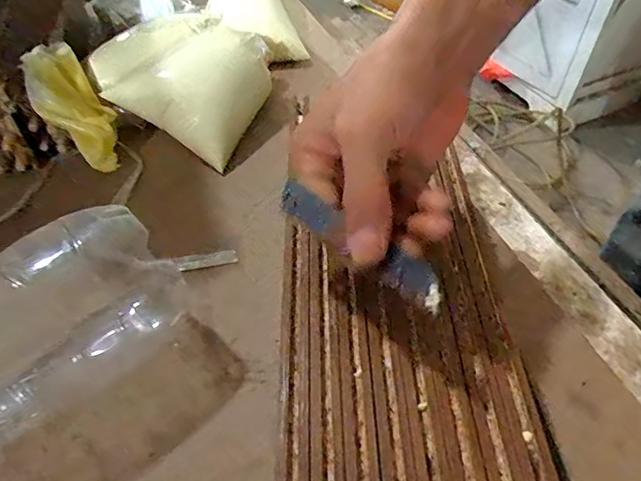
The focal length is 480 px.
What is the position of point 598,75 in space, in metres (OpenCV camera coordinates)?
(0.887, -0.526, 1.512)

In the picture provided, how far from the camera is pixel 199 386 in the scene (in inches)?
11.36

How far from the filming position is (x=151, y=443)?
0.881ft

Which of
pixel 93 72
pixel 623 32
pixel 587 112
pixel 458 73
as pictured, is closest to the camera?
pixel 458 73

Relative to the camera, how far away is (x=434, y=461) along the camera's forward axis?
21.7 centimetres

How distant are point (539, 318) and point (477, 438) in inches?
5.11

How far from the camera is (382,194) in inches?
8.52

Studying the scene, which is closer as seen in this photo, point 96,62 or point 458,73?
point 458,73

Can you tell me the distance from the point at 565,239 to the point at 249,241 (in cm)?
29.8

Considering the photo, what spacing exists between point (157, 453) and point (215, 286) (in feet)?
0.370

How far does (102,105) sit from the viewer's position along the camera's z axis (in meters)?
0.422

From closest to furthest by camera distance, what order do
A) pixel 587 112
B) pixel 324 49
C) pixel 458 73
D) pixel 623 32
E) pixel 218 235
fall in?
1. pixel 458 73
2. pixel 218 235
3. pixel 324 49
4. pixel 623 32
5. pixel 587 112

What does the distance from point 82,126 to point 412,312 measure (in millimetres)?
298

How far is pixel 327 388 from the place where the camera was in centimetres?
24.0

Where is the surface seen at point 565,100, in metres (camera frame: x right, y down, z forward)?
(0.740, -0.423, 1.433)

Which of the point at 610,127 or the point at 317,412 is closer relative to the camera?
the point at 317,412

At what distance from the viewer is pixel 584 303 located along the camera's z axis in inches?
14.32

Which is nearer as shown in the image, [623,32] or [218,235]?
[218,235]

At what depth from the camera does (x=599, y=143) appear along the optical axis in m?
1.643

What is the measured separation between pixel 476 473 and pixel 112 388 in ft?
0.674

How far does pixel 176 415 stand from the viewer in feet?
0.913

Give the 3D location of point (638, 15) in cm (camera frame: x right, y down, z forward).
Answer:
(93.9, -66.6, 140.3)

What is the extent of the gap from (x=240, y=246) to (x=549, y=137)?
132.9 cm
